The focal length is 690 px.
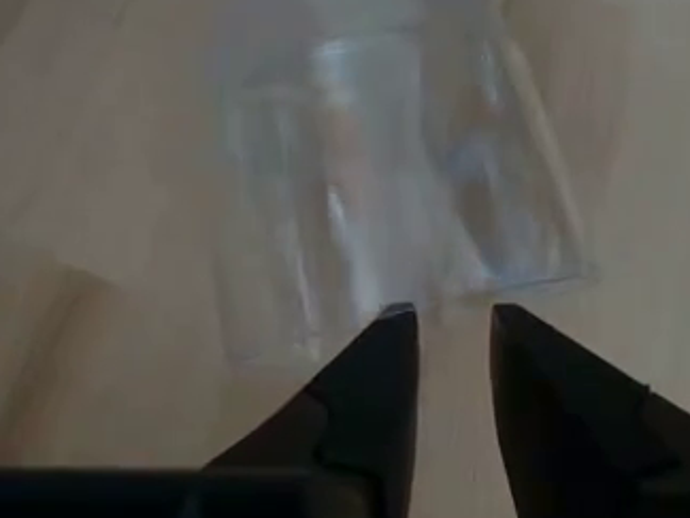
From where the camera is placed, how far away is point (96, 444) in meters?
0.149

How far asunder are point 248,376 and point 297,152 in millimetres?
56

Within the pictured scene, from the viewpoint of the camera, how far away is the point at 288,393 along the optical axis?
16.2cm

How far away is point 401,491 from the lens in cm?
8.1

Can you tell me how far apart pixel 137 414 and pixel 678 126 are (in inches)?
7.02

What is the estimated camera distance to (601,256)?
19.3cm

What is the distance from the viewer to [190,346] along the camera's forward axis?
0.158 metres

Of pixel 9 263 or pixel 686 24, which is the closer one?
pixel 9 263

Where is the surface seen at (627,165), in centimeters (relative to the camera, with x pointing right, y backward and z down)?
(8.6, -20.2, -2.8)

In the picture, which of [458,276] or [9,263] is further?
[458,276]

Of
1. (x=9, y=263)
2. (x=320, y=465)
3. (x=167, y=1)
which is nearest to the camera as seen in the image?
(x=320, y=465)

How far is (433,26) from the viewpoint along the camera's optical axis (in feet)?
0.631

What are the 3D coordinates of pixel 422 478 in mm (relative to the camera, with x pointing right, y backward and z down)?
(19, -166, 52)

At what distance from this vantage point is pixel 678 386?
191mm

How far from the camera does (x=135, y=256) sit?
0.159 metres

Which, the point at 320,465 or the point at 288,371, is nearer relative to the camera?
the point at 320,465

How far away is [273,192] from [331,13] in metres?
0.053

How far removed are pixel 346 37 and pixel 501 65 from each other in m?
0.047

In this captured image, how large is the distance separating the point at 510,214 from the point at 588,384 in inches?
4.62

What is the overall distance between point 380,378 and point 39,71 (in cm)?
12.4

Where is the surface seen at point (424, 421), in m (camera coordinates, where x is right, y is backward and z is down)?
(0.020, -0.169, 0.039)

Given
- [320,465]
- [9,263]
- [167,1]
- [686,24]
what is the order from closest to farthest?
[320,465]
[9,263]
[167,1]
[686,24]

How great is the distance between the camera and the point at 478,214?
0.185 metres
